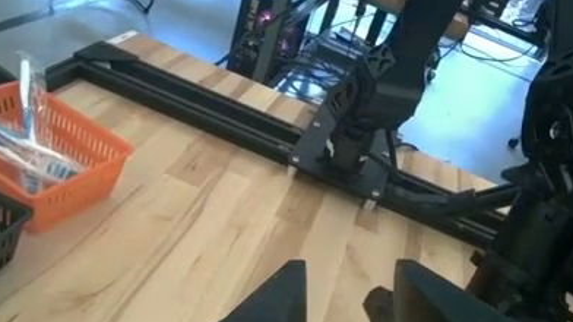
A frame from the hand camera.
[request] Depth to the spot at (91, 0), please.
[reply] About 307.5cm.
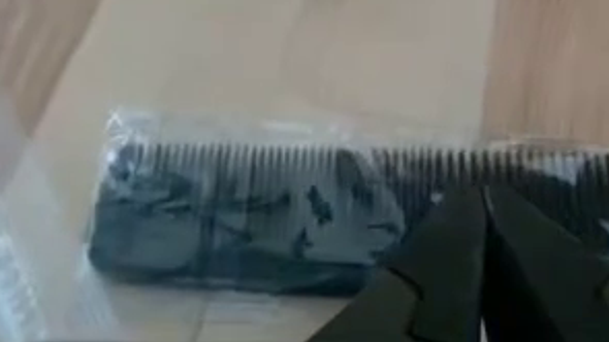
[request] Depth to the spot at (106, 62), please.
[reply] About 14.6cm.
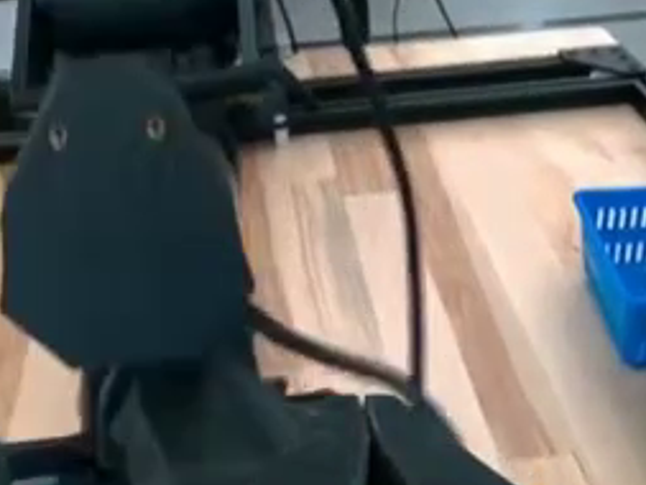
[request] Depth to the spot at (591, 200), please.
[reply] About 52.8cm.
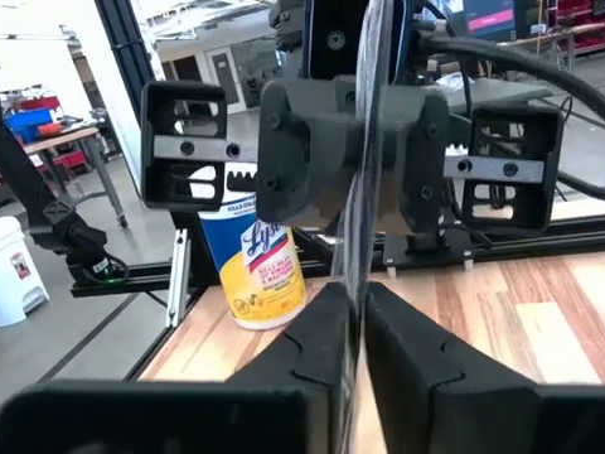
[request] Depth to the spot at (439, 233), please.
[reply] About 59.2cm.
